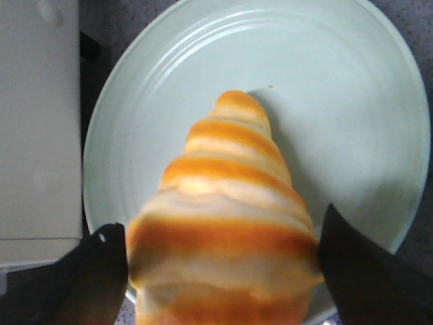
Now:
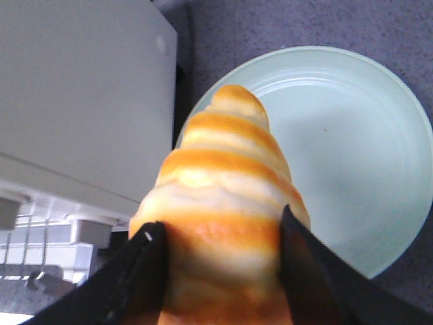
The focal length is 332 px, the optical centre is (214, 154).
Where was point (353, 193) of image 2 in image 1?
[318, 173]
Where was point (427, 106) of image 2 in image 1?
[405, 34]
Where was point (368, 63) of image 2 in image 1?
out of view
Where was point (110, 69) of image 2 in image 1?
out of view
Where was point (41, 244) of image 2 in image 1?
out of view
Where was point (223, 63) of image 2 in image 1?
[144, 25]
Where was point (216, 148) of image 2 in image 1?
moved
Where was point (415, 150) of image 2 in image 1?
[395, 100]
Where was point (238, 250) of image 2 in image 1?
moved
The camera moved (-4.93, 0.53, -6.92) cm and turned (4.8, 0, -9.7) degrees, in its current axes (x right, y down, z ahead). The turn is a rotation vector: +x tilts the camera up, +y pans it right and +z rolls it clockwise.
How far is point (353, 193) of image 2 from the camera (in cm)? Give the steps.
Same point in image 1: (318, 173)
Lens distortion: small
Without the rotation = (318, 173) rotated by (-4.8, 0, 9.7) degrees = (312, 218)
Disparity in x = 312 − 353 = -41 px
Pixels from centre = 312 − 214 = 98 px
Depth = (focal length × move right − pixels from centre × move ahead) ÷ disparity = (332 × (-4.93) − 98 × (-6.92)) ÷ (-41) = (-1636.76 − (-678.16)) ÷ (-41) = -958.6 ÷ (-41) = 23.4 cm
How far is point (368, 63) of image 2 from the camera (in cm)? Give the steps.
Same point in image 1: out of view, so can't triangulate
Estimated depth ≈ 24.5 cm
